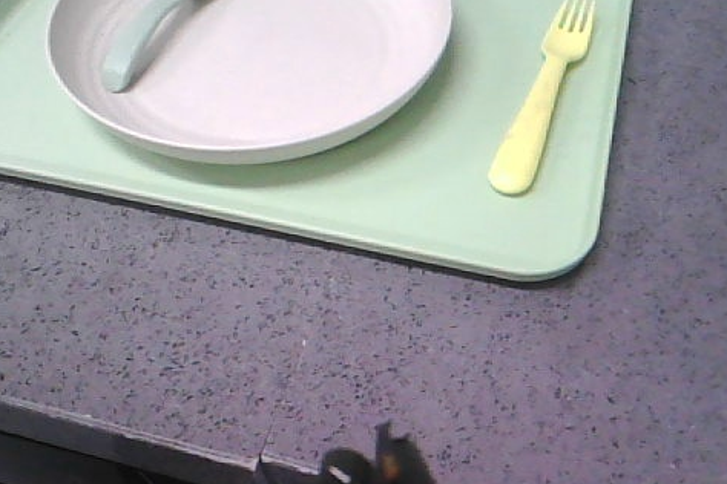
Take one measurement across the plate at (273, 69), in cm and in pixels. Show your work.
Physical span ≈ 20.9 cm
Edges: (49, 55), (439, 55)
Span in pixels = 439 - 49 = 390 px
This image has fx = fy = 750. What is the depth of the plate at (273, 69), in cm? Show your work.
Distance from the camera = focal length * physical span / span in pixels = 750 * 20.9 / 390 = 40.2 cm
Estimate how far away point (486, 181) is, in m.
0.38
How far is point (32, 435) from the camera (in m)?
0.34
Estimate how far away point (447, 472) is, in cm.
29.8
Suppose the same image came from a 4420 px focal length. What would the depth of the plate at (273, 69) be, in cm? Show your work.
Distance from the camera = focal length * physical span / span in pixels = 4420 * 20.9 / 390 = 236.9 cm
